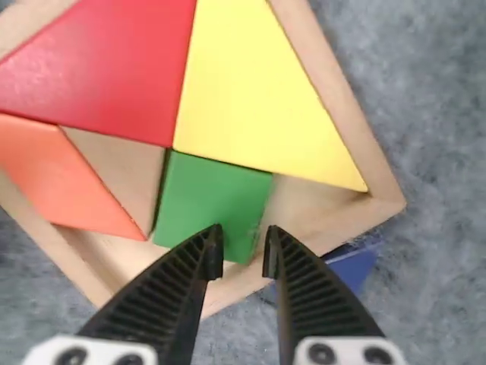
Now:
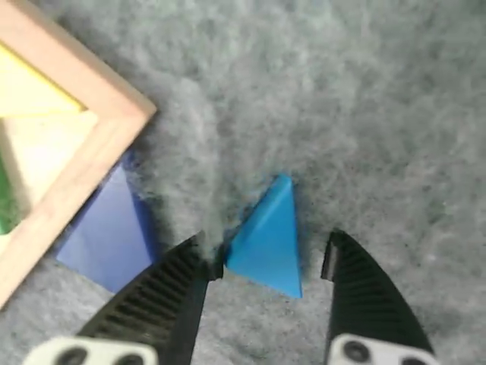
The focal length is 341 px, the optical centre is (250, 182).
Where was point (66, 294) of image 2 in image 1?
[239, 316]
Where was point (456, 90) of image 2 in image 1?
out of view
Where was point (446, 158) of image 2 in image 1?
out of view
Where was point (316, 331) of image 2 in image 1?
out of view
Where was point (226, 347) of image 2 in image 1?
out of view
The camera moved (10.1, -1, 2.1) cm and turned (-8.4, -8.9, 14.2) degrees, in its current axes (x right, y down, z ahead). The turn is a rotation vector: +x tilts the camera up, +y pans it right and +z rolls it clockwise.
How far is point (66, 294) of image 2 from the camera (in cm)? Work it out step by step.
In image 1: (239, 316)
Lens distortion: small
With the camera's turn undone = (239, 316) rotated by (8.4, 8.9, -14.2) degrees = (317, 255)
Disparity in x = 317 − 66 = 251 px
Pixels from centre = 317 − 250 = 67 px
Depth = (focal length × move right − pixels from centre × move ahead) / disparity = (341 × 10.1 − 67 × 2.1) / 251 = (3444.1 − 140.7) / 251 = 3303.4 / 251 = 13.2 cm
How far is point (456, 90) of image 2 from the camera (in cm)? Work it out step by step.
In image 1: out of view, so can't triangulate
Depth ≈ 9.5 cm
